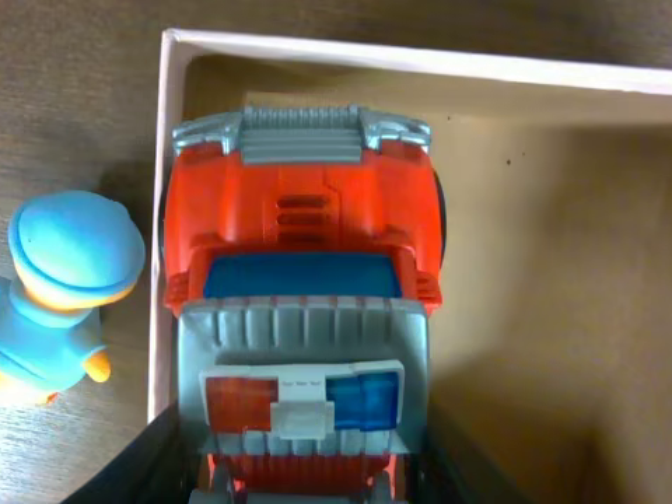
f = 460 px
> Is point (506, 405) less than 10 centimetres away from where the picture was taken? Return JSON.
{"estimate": false}
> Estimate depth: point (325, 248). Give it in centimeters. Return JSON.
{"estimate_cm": 8.9}
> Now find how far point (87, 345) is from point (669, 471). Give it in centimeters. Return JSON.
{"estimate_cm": 24.6}
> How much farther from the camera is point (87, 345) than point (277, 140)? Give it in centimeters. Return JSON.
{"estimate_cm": 10.5}
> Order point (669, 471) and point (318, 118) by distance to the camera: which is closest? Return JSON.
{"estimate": "point (318, 118)"}
